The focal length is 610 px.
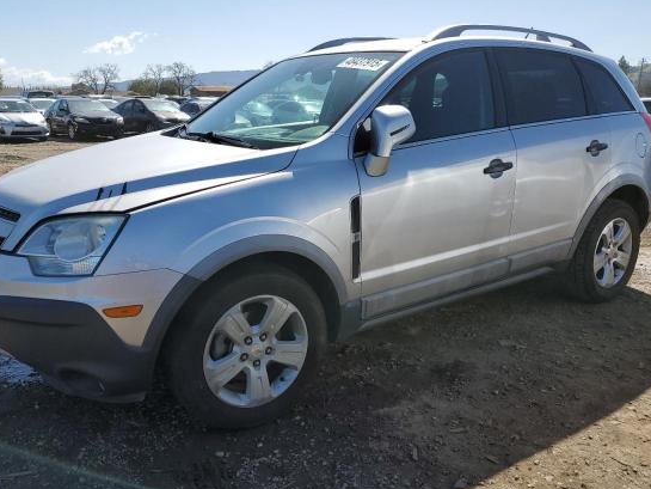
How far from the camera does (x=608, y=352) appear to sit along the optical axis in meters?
3.81

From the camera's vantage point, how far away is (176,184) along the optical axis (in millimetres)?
2599

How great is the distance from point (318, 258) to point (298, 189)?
33 cm

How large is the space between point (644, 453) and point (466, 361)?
42.2 inches

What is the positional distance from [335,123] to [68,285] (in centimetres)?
147

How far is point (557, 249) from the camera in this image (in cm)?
408

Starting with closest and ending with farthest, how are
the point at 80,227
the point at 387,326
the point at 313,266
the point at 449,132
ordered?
the point at 80,227, the point at 313,266, the point at 449,132, the point at 387,326

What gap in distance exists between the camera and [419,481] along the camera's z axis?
2523mm

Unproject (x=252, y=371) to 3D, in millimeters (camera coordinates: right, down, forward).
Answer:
(-330, 574, 2764)

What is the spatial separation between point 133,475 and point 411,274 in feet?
5.42

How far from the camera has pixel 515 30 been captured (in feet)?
13.4

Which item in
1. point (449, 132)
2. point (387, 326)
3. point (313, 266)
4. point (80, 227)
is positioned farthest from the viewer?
point (387, 326)

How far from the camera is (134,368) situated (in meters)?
2.46

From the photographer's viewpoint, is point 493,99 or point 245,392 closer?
point 245,392

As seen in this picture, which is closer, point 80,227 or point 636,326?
point 80,227

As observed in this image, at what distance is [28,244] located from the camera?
2.51 m

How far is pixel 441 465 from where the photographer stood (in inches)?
104

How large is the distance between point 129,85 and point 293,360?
268 feet

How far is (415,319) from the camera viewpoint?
422 cm

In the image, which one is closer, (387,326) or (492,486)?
(492,486)

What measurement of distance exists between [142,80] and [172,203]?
78.2 m

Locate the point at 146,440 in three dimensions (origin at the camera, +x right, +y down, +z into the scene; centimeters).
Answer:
(-81, 88, 274)

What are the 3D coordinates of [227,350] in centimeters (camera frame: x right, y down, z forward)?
(-44, 47, 272)
